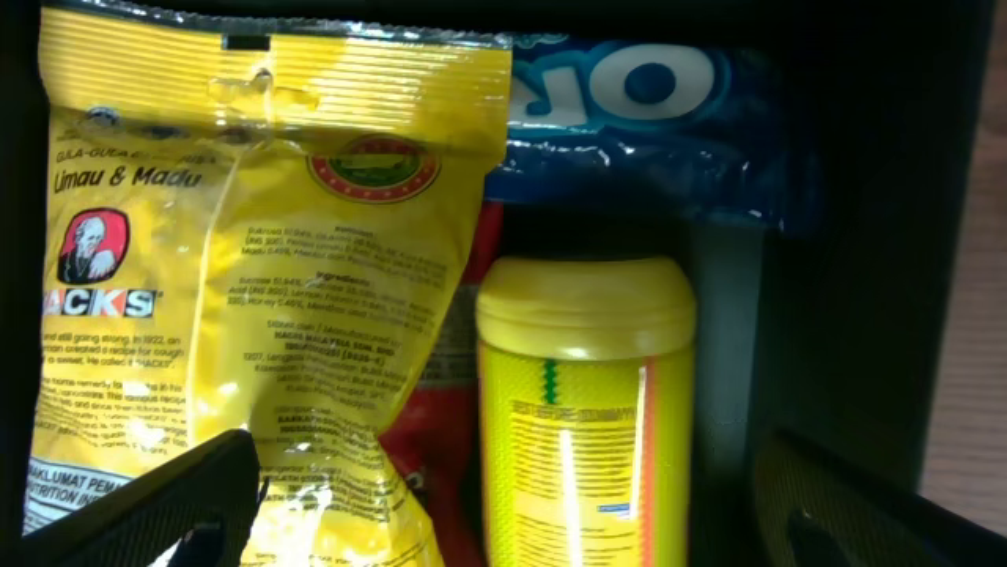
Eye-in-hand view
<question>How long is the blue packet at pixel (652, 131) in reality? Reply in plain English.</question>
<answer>The object referred to as the blue packet at pixel (652, 131) is roughly 70 millimetres long.</answer>
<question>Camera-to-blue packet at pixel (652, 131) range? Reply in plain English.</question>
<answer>The blue packet at pixel (652, 131) sits 120 millimetres from the camera.</answer>
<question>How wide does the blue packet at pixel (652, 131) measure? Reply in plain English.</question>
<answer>From the image, the width of the blue packet at pixel (652, 131) is estimated at 39 millimetres.</answer>
